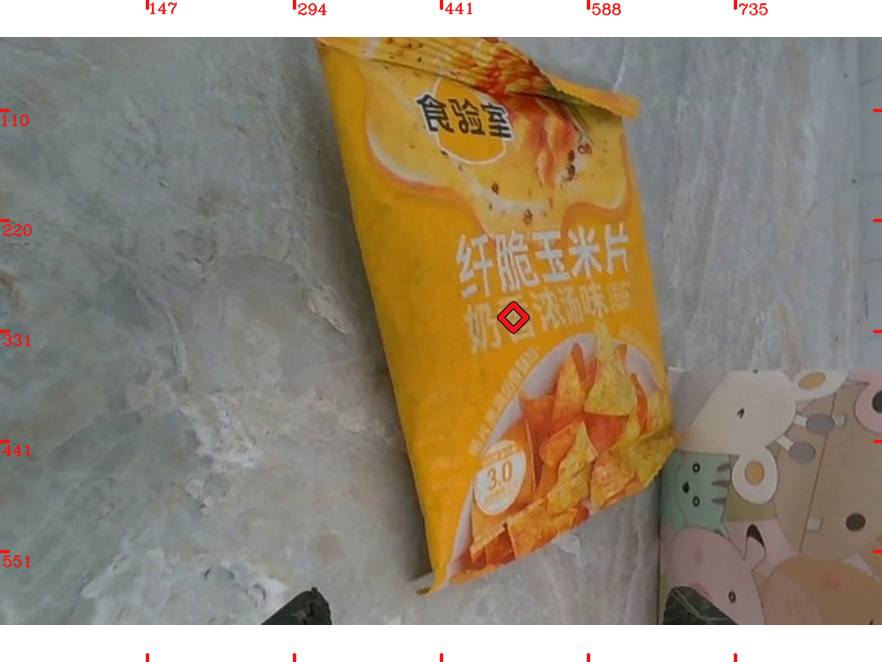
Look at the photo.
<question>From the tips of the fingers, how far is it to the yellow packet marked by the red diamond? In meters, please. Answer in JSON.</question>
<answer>{"value_m": 0.094}</answer>
